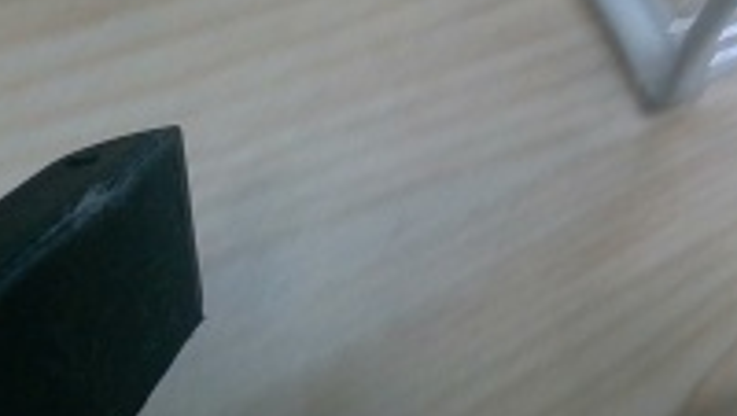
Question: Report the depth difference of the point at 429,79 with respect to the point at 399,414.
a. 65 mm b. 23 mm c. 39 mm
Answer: b. 23 mm

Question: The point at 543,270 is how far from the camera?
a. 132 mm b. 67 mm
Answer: a. 132 mm

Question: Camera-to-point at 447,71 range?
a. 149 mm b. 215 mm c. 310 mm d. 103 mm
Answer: a. 149 mm

